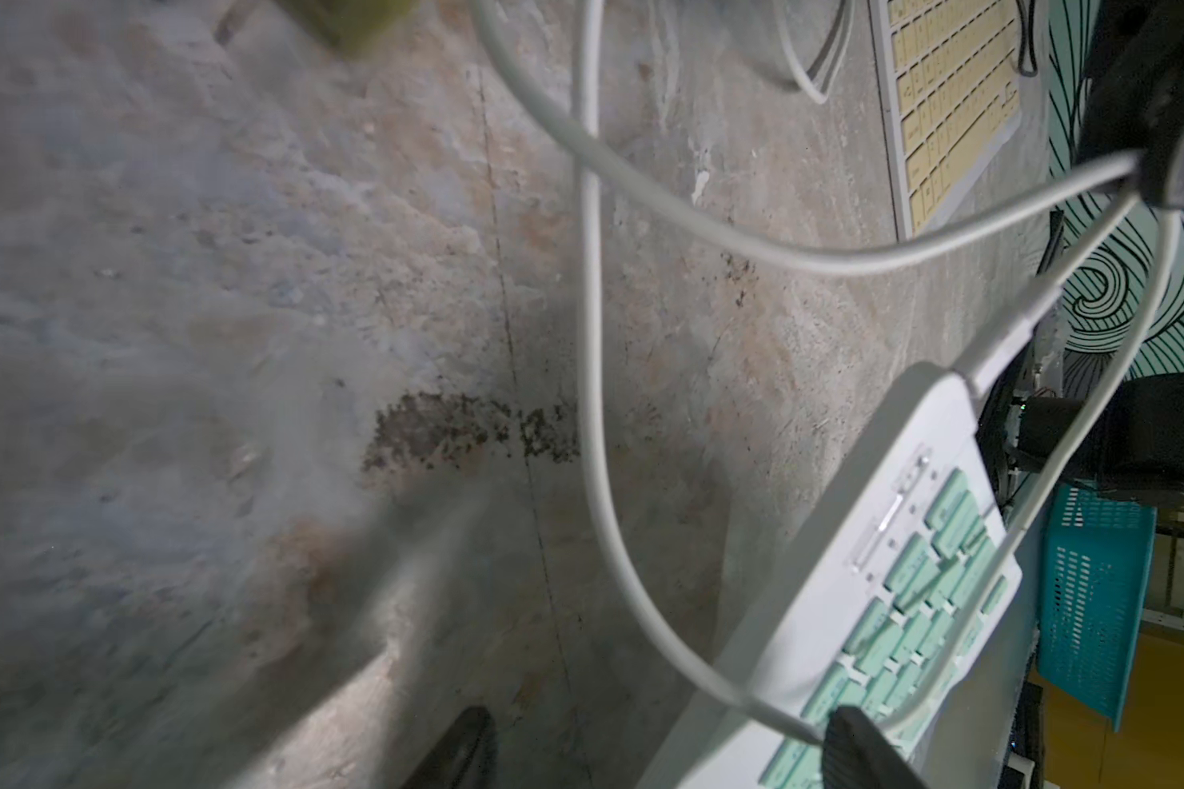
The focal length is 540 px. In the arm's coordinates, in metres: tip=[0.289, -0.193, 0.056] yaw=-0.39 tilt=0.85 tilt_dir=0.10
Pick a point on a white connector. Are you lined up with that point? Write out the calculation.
White connector: pixel (998, 348)
Going straight down, the gripper lands at: (511, 633)
Error right in the picture: about 0.077 m
Error up in the picture: about 0.063 m
Picture right, in the arm's axes = (cos(yaw), sin(yaw)) = (cos(-0.39), sin(-0.39)) = (0.925, -0.380)
Picture up, in the arm's axes = (-sin(yaw), cos(yaw)) = (0.380, 0.925)
Move = error right * picture right + error up * picture up = 0.077 * (0.925, -0.380) + 0.063 * (0.380, 0.925) = (0.095, 0.029) m
Goal = tip + move = (0.289, -0.193) + (0.095, 0.029) = (0.384, -0.164) m
Distance to move = sqrt(0.095^2 + 0.029^2) = 0.099 m
Lined up (within 0.02 m)? 0.099 >= 0.02, so no
